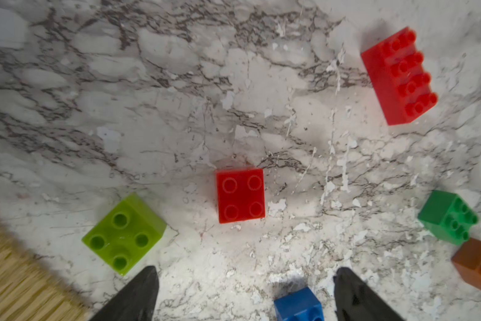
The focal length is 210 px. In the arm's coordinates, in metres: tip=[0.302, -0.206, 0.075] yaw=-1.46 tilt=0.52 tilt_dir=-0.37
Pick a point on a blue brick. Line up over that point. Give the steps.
Blue brick: at (298, 309)
Spot straight below the gripper: (222, 228)
Gap right in the image ≈ 0.053 m
Gap up in the image ≈ -0.056 m
Image right, in the arm's axes = (cos(yaw), sin(yaw)) = (cos(-1.46), sin(-1.46)) = (0.111, -0.994)
Image up, in the arm's axes = (-sin(yaw), cos(yaw)) = (0.994, 0.111)
Move = gap right × image right + gap up × image up = 0.053 × (0.111, -0.994) + (-0.056) × (0.994, 0.111) = (-0.050, -0.059) m
New position = tip + move = (0.302, -0.206) + (-0.050, -0.059) = (0.252, -0.265) m
Length of the move = √((-0.050)² + (-0.059)²) = 0.077 m
Lined up already (within 0.02 m)? 0.077 ≥ 0.02, so no
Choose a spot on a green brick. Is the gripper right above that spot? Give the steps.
Green brick: at (121, 239)
Spot straight below the gripper: (222, 228)
Gap right in the image ≈ -0.063 m
Gap up in the image ≈ 0.005 m, after correcting for the viewing angle (in raw pixels, the point is below the landing spot)
Image right, in the arm's axes = (cos(yaw), sin(yaw)) = (cos(-1.46), sin(-1.46)) = (0.111, -0.994)
Image up, in the arm's axes = (-sin(yaw), cos(yaw)) = (0.994, 0.111)
Move = gap right × image right + gap up × image up = -0.063 × (0.111, -0.994) + 0.005 × (0.994, 0.111) = (-0.002, 0.063) m
New position = tip + move = (0.302, -0.206) + (-0.002, 0.063) = (0.300, -0.143) m
Length of the move = √((-0.002)² + 0.063²) = 0.063 m
Lined up (within 0.02 m)? 0.063 ≥ 0.02, so no
